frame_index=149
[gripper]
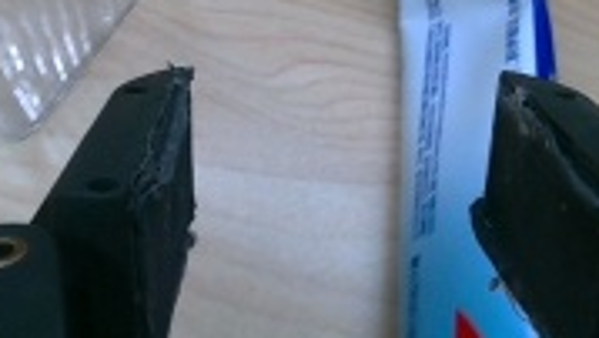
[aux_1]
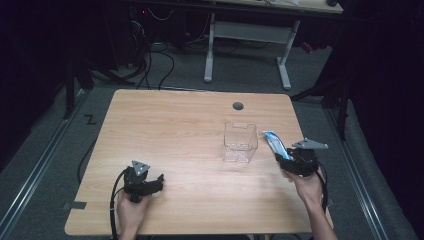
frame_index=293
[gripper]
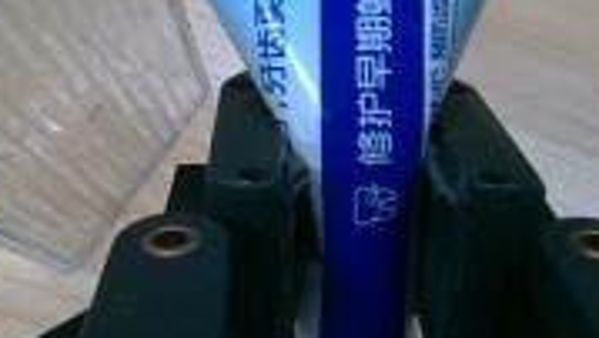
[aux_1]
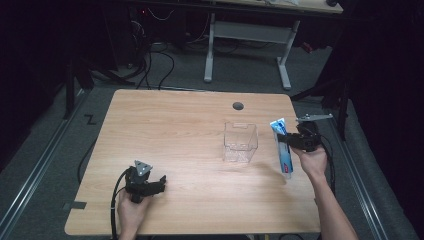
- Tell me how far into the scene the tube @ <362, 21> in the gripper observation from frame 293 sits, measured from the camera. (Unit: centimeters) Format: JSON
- {"estimate_cm": 8.4}
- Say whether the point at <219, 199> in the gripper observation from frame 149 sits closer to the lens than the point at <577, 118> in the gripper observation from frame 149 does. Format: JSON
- {"estimate": false}
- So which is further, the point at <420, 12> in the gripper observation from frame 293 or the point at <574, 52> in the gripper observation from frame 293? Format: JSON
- {"estimate": "point at <574, 52> in the gripper observation from frame 293"}
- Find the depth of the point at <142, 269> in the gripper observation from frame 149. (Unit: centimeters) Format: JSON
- {"estimate_cm": 7.7}
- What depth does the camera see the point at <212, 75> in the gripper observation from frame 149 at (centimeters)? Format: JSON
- {"estimate_cm": 21.3}
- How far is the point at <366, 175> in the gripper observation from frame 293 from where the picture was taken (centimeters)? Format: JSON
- {"estimate_cm": 8.9}
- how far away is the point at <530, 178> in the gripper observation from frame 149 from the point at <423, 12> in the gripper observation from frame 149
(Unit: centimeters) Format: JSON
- {"estimate_cm": 12.5}
